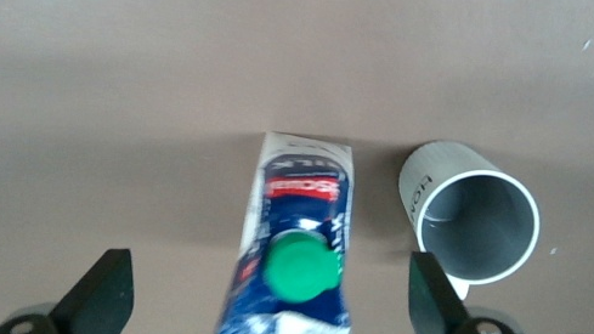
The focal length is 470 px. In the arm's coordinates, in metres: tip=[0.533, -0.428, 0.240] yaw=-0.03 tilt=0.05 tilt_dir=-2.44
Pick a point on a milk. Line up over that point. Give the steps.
Milk: pixel (294, 272)
Spot straight below the gripper: (287, 198)
Error right in the image ≈ 0.006 m
Error up in the image ≈ -0.025 m
Image right, in the arm's axes = (cos(yaw), sin(yaw)) = (cos(-0.03), sin(-0.03)) = (1.000, -0.030)
Image up, in the arm's axes = (-sin(yaw), cos(yaw)) = (0.030, 1.000)
Move = error right * image right + error up * image up = 0.006 * (1.000, -0.030) + (-0.025) * (0.030, 1.000) = (0.005, -0.025) m
Goal = tip + move = (0.533, -0.428) + (0.005, -0.025) = (0.538, -0.453) m
Distance to move = sqrt(0.005^2 + (-0.025)^2) = 0.025 m
Lined up before moving (within 0.02 m)? 0.025 >= 0.02, so no
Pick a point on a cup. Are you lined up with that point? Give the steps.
Cup: pixel (473, 218)
Spot straight below the gripper: (287, 198)
Error right in the image ≈ 0.146 m
Error up in the image ≈ -0.067 m
Image right, in the arm's axes = (cos(yaw), sin(yaw)) = (cos(-0.03), sin(-0.03)) = (1.000, -0.030)
Image up, in the arm's axes = (-sin(yaw), cos(yaw)) = (0.030, 1.000)
Move = error right * image right + error up * image up = 0.146 * (1.000, -0.030) + (-0.067) * (0.030, 1.000) = (0.144, -0.071) m
Goal = tip + move = (0.533, -0.428) + (0.144, -0.071) = (0.677, -0.499) m
Distance to move = sqrt(0.144^2 + (-0.071)^2) = 0.161 m
Lined up (within 0.02 m)? 0.161 >= 0.02, so no
